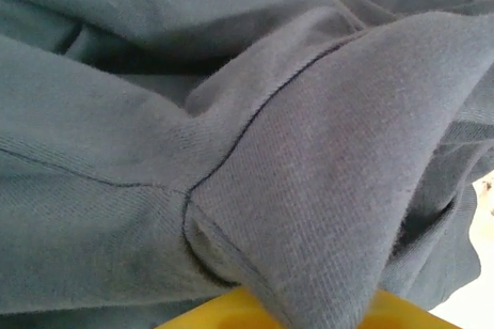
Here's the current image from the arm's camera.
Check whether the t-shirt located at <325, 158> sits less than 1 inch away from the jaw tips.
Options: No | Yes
No

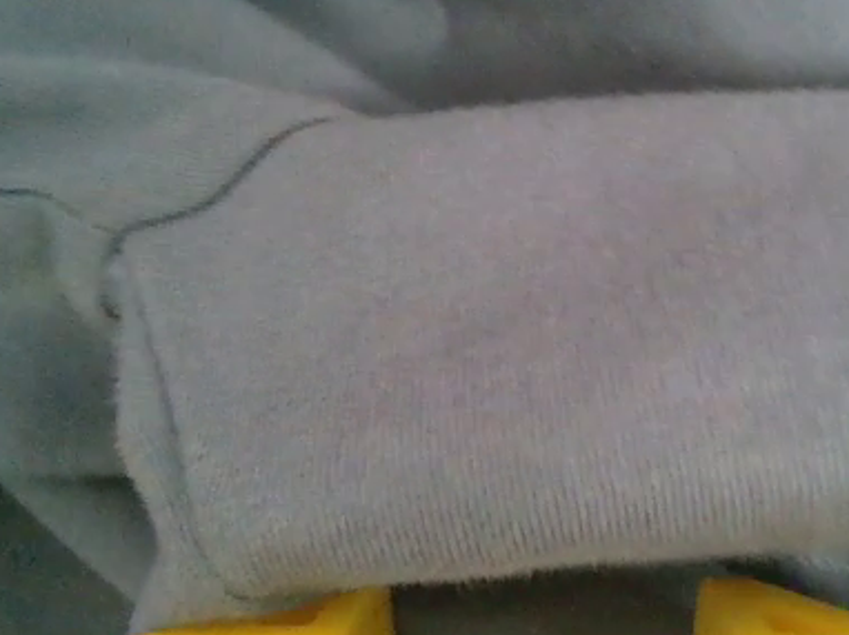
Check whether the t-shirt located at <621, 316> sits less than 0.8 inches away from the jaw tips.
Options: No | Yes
No

